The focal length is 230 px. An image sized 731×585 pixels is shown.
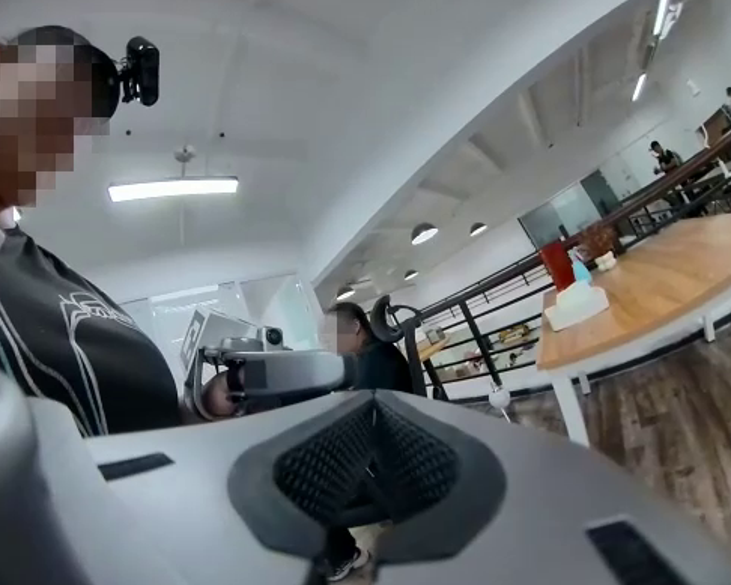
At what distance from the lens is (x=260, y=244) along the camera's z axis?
328.4 centimetres

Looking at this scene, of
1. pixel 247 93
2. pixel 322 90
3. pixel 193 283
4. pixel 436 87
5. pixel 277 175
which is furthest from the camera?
pixel 277 175

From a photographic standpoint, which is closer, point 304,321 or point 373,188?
point 373,188

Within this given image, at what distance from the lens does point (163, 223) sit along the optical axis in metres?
2.534

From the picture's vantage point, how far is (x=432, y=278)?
7.232m

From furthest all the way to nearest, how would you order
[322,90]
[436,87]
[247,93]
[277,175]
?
[277,175]
[322,90]
[247,93]
[436,87]

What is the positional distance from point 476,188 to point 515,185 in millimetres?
1156

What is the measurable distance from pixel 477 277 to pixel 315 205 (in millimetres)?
5144

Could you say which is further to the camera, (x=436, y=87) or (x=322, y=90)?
(x=322, y=90)

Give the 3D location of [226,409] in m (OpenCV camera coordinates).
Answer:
(-0.127, 0.108, 0.179)

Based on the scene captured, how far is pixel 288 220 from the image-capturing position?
3.651m

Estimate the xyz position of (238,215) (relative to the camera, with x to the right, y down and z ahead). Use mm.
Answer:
(-1980, -1172, 3162)

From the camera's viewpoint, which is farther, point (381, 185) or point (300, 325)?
point (300, 325)

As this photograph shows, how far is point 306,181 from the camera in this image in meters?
3.235

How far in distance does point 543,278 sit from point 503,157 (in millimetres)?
3410

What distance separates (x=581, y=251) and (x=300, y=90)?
2949 millimetres

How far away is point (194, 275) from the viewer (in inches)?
103.86

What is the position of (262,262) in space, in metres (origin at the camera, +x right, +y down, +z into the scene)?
(-1.538, -0.438, 3.210)

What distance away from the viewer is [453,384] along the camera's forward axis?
220.5 centimetres

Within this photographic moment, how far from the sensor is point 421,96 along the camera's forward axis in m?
1.705

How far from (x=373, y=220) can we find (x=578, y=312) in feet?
7.123

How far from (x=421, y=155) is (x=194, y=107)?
2426 mm

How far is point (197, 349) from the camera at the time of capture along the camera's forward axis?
0.569 ft
